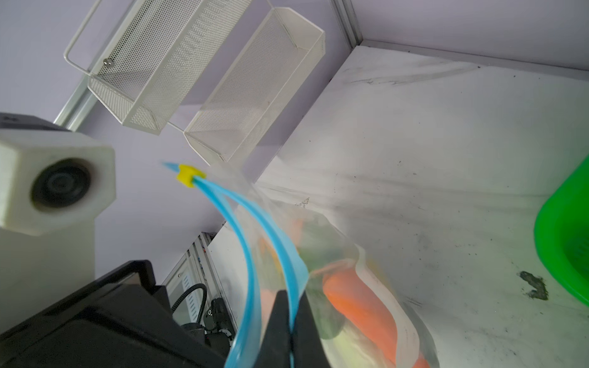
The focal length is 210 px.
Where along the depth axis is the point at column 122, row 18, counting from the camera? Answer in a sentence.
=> It's about 0.333 m away.
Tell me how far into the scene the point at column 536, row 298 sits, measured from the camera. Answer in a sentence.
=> Its depth is about 0.269 m.
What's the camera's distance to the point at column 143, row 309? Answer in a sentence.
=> The camera is 0.099 m from the point at column 143, row 309.
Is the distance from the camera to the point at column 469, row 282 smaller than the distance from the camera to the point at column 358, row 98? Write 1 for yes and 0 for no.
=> 1
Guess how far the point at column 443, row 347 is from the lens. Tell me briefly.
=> About 0.298 m.
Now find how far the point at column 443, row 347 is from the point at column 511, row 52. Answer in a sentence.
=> My estimate is 0.467 m.
